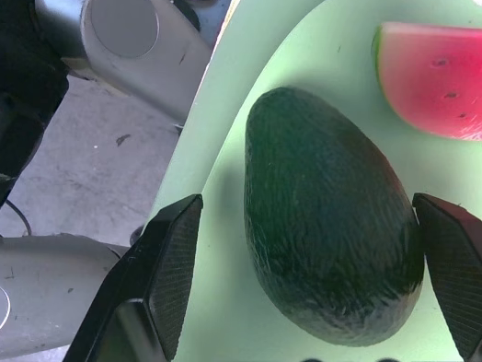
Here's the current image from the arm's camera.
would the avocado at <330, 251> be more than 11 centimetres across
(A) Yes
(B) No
(B)
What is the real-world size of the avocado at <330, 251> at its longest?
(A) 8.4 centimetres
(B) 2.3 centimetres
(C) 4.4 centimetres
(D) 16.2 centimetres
(A)
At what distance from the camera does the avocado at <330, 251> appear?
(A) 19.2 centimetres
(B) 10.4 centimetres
(B)
